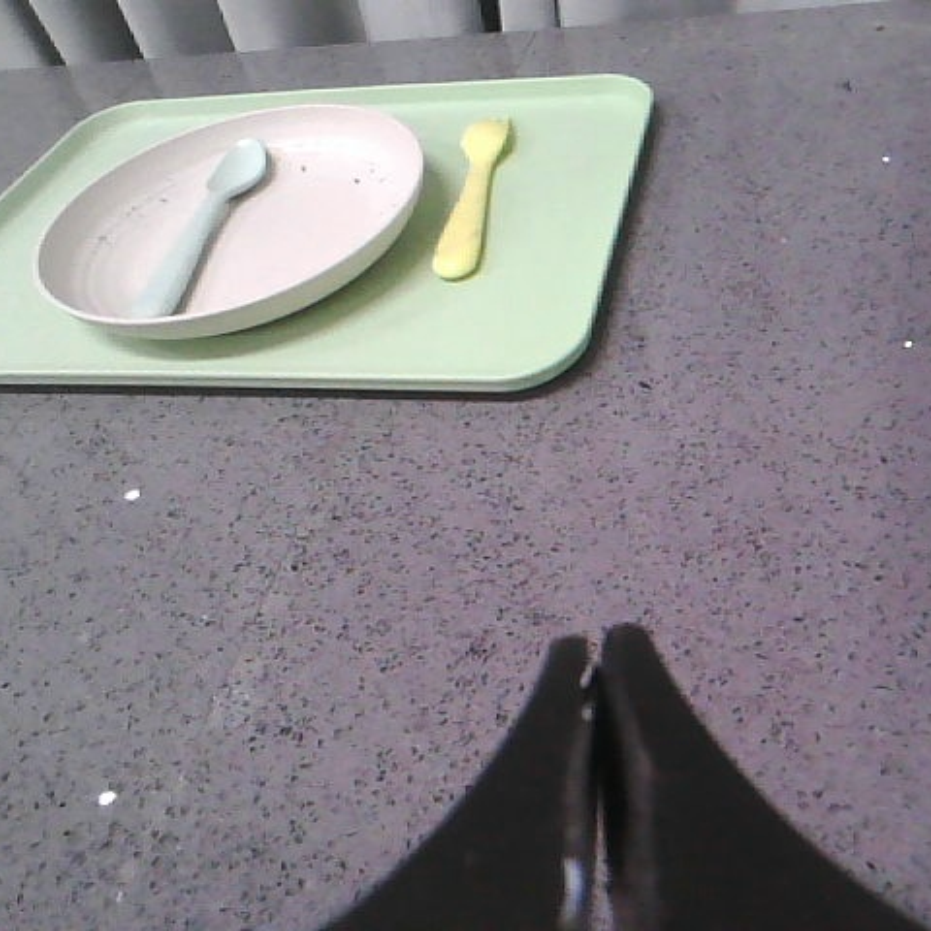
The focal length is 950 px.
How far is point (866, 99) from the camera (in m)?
0.52
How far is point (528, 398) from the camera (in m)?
0.40
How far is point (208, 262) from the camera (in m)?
0.49
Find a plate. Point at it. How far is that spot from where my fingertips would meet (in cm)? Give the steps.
Where the fingertips would meet: pixel (616, 705), depth ≈ 11.7 cm
Plate: pixel (332, 204), depth ≈ 51.6 cm
Forward = object depth - fingertip depth = 51.6 - 11.7 = 39.9 cm
Right of the fingertips ≈ -14.2 cm
Down from the fingertips ≈ -16.0 cm
Total distance = sqrt(forward^2 + right^2 + down^2) = sqrt(39.9^2 + (-14.2)^2 + (-16.0)^2) = 45.3 cm
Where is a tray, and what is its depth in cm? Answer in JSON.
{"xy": [400, 330], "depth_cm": 43.4}
